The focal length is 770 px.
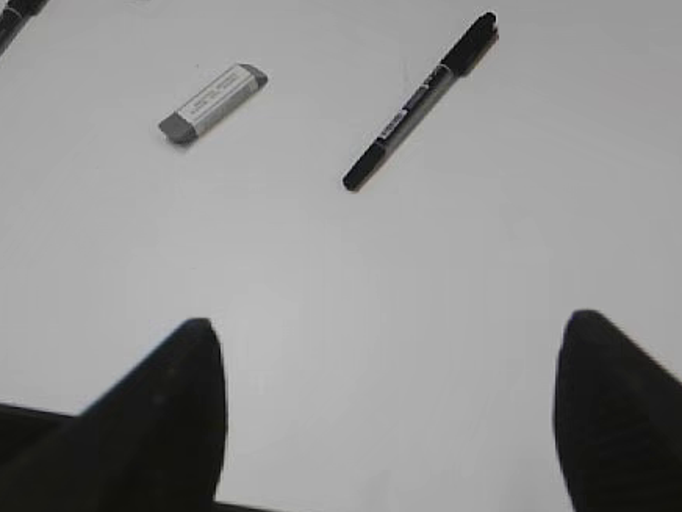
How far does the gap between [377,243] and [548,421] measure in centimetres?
11.4

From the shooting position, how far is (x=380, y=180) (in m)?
0.390

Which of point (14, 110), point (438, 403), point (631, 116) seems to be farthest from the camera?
point (14, 110)

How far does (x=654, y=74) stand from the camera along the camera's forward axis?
408 millimetres

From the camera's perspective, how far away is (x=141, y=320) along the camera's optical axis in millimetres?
365

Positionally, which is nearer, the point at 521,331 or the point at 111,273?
the point at 521,331

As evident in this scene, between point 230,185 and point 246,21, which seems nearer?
point 230,185

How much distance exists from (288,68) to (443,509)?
0.247 meters

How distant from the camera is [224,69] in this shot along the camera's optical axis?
1.419 ft

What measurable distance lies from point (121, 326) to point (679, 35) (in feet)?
1.104

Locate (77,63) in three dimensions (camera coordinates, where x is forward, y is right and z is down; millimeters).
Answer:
(442, -147, -108)

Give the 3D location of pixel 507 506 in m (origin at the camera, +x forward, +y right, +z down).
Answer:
(0.314, 0.068, 0.101)

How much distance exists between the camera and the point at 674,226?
36.5cm

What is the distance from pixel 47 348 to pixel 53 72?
0.165 meters

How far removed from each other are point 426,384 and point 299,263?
0.085 meters

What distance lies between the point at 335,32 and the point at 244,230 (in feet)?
0.450

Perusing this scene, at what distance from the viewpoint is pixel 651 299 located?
349 millimetres

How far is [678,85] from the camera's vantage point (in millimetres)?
404

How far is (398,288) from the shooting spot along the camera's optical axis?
36.1 centimetres

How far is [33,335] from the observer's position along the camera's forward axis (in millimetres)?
367

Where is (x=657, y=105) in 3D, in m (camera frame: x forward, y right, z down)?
(0.399, 0.170, -0.081)

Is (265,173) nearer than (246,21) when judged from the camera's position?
Yes

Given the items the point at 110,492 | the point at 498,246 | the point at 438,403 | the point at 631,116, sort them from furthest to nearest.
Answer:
1. the point at 631,116
2. the point at 498,246
3. the point at 438,403
4. the point at 110,492
